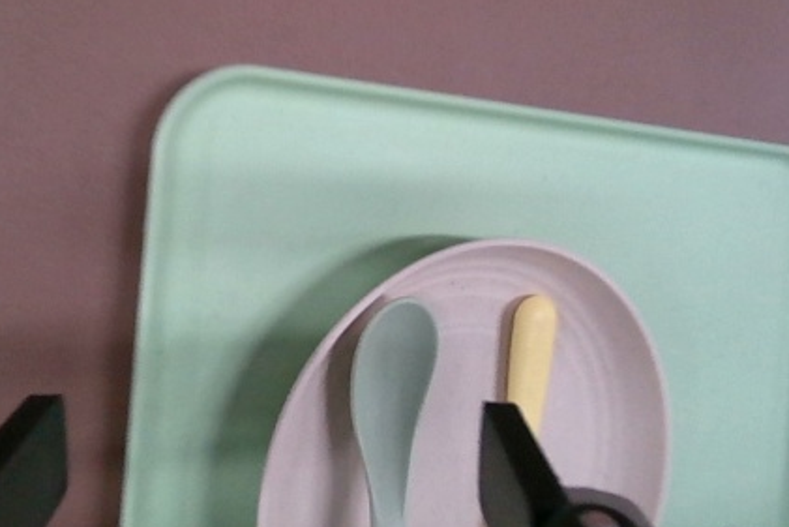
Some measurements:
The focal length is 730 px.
Prompt: how much distance between gripper fingers and the spoon at pixel [392, 396]
In m, please.
Response: 0.124 metres

Prompt: how much distance between gripper fingers and the fork at pixel [533, 351]
In m, please.
Response: 0.175 metres

Prompt: how much distance between gripper fingers and the plate at pixel [613, 396]
In m, please.
Response: 0.221 metres

